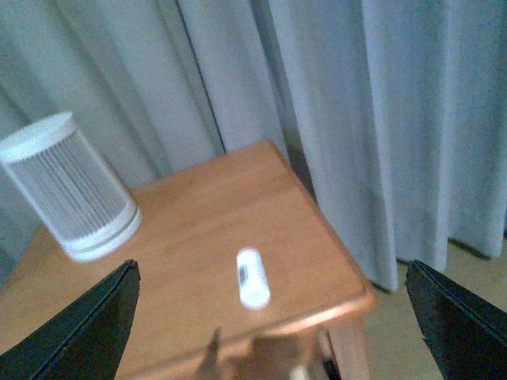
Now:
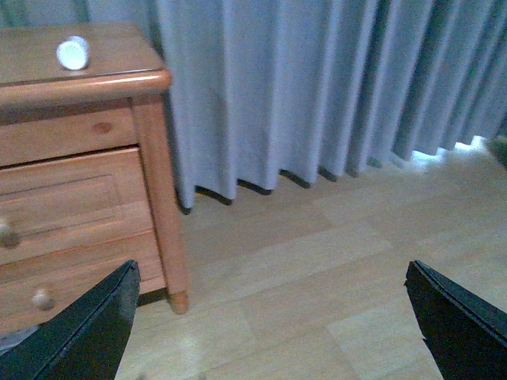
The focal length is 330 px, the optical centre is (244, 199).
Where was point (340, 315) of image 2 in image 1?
out of view
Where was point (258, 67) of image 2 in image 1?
[414, 147]
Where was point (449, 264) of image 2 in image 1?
out of view
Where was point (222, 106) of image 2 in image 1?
[376, 201]
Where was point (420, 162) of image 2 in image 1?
out of view
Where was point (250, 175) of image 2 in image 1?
[411, 257]
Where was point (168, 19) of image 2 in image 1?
[310, 134]
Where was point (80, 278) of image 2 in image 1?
out of view
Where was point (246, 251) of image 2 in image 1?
[430, 367]
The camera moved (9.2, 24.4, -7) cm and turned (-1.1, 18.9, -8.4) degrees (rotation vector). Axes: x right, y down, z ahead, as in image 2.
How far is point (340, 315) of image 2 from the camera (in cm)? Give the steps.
Match in image 1: out of view, so can't triangulate
Depth by eye ~ 70.6 cm
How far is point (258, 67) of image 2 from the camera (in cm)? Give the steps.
Match in image 1: (414, 147)
Lens distortion: small
Without the rotation = (414, 147) rotated by (1.1, -18.9, 8.4) degrees = (298, 162)
Parallax in y = 162 - 67 = 95 px
Pixels from centre = 162 - 199 = -37 px
Depth = (focal length * move down - pixels from centre * move ahead) / parallax = (330 * 24.4 - (-37) * (-7)) / 95 = (8052 - 259) / 95 = 7793 / 95 = 82.0 cm
